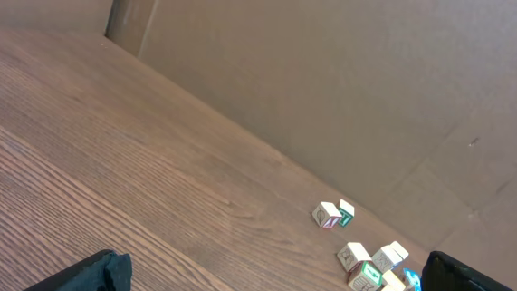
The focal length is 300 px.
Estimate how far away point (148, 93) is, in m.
0.541
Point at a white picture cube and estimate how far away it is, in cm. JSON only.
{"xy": [353, 254], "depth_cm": 41.1}
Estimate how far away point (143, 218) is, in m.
0.308
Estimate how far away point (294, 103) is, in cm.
61.4
